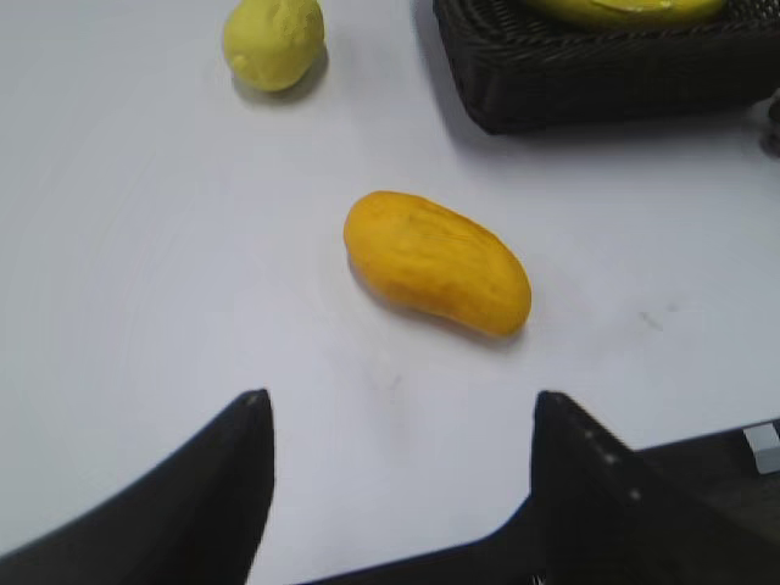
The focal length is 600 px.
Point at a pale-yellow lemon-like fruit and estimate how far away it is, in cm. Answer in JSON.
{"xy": [274, 42], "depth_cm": 39.4}
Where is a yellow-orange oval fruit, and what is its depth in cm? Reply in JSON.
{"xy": [438, 261], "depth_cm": 32.8}
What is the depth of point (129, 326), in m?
0.349
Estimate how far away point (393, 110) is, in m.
0.440
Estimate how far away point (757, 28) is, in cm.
34.2
